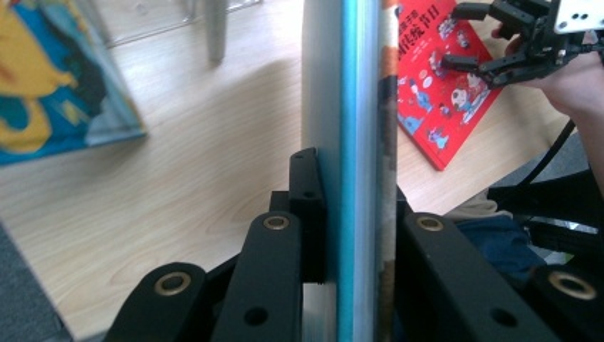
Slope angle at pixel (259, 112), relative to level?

0 deg

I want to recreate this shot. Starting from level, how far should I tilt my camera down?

69 deg

